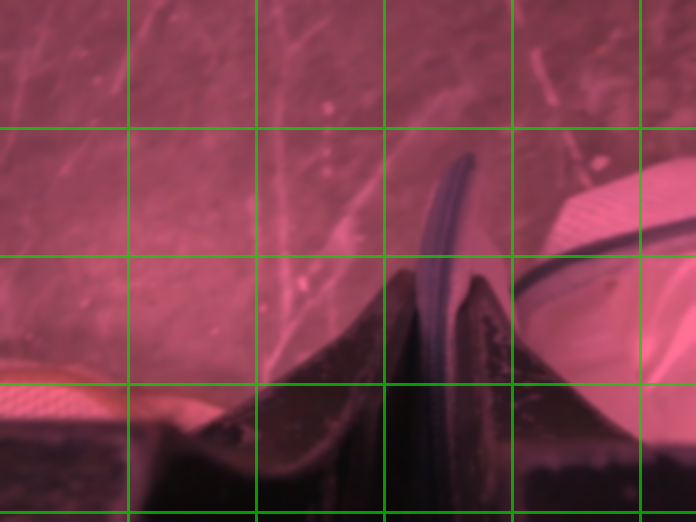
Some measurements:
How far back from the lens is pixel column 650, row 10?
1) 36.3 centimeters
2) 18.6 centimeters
1
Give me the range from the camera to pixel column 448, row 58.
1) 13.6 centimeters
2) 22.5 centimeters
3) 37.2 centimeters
3
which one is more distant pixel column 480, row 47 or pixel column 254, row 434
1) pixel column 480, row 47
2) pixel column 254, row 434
1
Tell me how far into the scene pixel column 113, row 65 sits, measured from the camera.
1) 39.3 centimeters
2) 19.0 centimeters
1
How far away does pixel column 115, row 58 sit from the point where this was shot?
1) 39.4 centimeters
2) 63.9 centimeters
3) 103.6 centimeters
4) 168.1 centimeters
1
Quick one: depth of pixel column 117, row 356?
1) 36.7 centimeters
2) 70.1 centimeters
1
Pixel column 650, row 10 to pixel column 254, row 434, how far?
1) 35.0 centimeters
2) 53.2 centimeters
1
